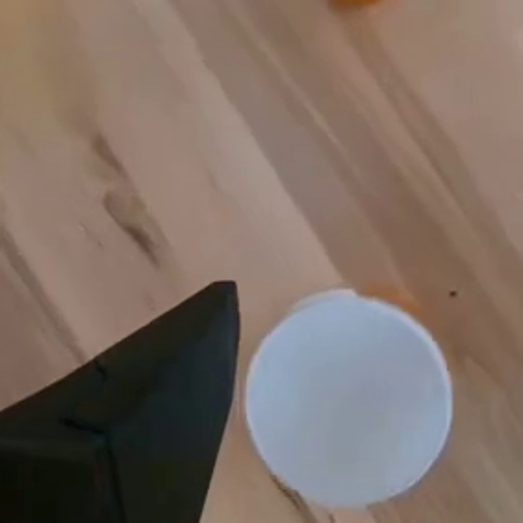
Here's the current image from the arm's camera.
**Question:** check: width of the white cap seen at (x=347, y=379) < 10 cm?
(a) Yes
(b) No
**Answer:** a

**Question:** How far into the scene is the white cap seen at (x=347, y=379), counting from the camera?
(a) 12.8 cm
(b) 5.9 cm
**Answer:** a

